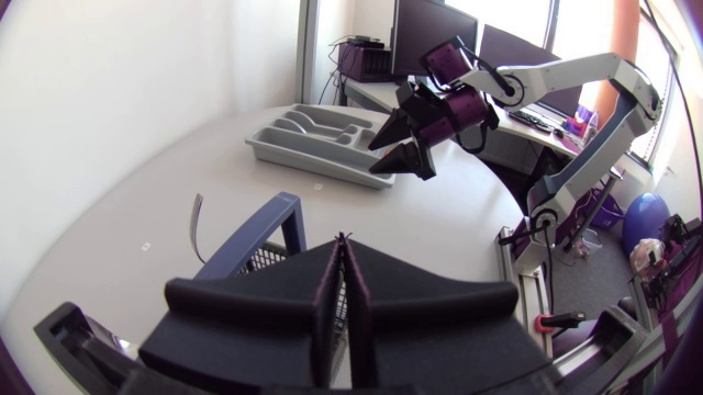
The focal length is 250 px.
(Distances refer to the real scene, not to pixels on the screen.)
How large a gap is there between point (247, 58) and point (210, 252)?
0.802 meters

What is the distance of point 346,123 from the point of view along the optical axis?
2.484ft

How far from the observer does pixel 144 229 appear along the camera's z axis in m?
0.370

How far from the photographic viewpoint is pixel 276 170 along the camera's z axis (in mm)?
569

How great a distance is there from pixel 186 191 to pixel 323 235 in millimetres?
325

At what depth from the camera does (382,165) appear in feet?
1.187

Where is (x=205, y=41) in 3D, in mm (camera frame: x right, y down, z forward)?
(-438, -447, 630)

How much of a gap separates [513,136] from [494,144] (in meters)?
0.200

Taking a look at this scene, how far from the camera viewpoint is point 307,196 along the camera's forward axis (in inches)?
19.73

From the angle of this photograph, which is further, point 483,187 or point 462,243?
point 483,187

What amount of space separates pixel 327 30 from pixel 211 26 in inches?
39.12

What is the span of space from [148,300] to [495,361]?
42.8cm

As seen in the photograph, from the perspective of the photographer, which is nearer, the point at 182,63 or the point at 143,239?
the point at 143,239

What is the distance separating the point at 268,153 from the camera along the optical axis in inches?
22.25

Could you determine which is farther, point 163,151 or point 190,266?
point 163,151

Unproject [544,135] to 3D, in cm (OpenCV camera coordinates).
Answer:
(120.5, -25.9, 109.9)

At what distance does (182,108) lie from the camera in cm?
64.4

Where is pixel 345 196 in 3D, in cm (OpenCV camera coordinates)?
(0.9, 3.7, 51.4)

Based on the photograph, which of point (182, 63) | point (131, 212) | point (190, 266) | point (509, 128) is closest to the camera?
point (190, 266)

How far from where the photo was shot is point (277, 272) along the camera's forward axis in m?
0.060

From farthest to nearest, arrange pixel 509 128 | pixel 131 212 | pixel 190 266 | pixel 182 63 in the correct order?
pixel 509 128
pixel 182 63
pixel 131 212
pixel 190 266

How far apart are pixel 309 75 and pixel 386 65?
613mm

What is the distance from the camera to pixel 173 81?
1.875ft
